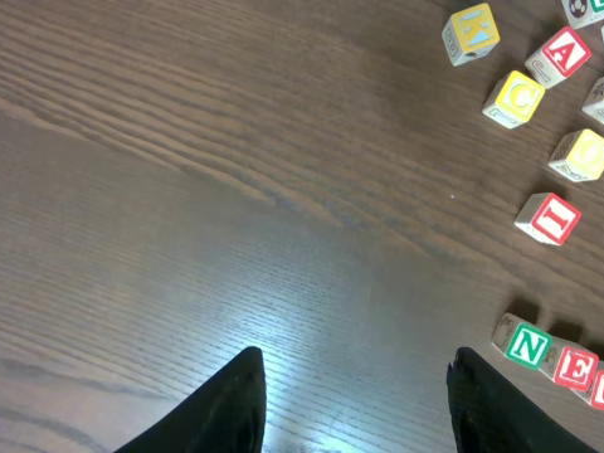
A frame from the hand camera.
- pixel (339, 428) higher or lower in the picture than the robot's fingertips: lower
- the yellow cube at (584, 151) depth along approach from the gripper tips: 23 centimeters
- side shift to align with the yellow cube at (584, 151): right by 18 centimeters
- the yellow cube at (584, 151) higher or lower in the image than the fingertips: higher
